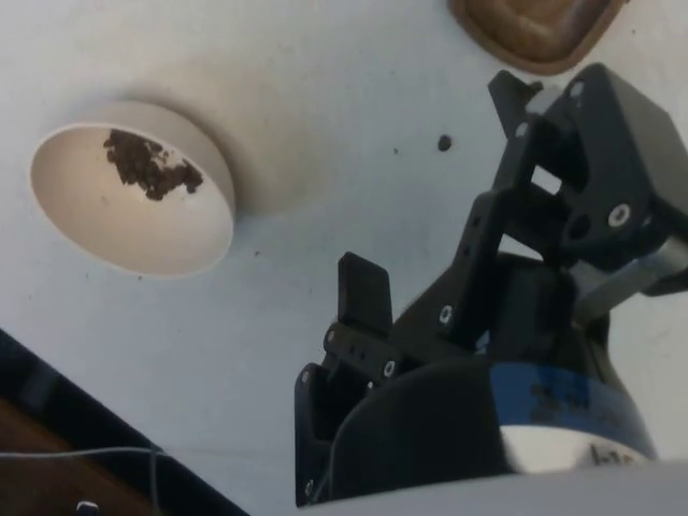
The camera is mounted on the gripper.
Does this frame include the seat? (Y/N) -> N
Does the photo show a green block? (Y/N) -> N
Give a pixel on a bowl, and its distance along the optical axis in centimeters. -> [65, 204], 40.6 cm
